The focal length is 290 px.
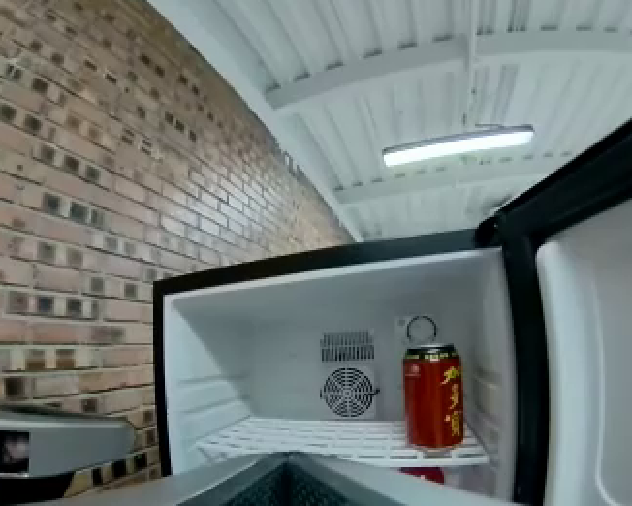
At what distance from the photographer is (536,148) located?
8.155ft

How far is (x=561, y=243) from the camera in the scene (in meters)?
0.16

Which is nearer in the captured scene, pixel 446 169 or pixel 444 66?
pixel 444 66

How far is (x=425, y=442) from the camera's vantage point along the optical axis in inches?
10.24

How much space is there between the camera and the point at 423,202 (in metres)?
3.35

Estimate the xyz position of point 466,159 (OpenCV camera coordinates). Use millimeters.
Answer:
(1484, -962, 2800)

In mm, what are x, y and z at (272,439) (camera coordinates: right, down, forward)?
(-57, 248, 338)

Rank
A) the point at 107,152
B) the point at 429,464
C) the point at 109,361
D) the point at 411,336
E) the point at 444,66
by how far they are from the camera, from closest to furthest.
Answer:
the point at 429,464
the point at 411,336
the point at 109,361
the point at 107,152
the point at 444,66

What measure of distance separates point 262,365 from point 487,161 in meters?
3.18

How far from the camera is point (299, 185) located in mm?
2083

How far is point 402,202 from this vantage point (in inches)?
131.20

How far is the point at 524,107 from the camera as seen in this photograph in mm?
1997

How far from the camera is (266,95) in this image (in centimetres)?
192.5

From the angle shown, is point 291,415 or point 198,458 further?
point 291,415

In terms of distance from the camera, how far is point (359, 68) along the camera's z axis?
1.76 m

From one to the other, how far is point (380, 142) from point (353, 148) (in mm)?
237

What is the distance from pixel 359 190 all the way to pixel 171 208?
2.52 metres

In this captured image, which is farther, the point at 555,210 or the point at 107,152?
the point at 107,152

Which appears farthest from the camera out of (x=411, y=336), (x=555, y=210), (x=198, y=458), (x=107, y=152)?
(x=107, y=152)

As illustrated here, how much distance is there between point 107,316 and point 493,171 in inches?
131.40

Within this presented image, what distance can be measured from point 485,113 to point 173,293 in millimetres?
2590

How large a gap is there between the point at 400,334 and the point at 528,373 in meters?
0.27

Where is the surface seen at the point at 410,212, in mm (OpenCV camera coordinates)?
(1151, -518, 3598)
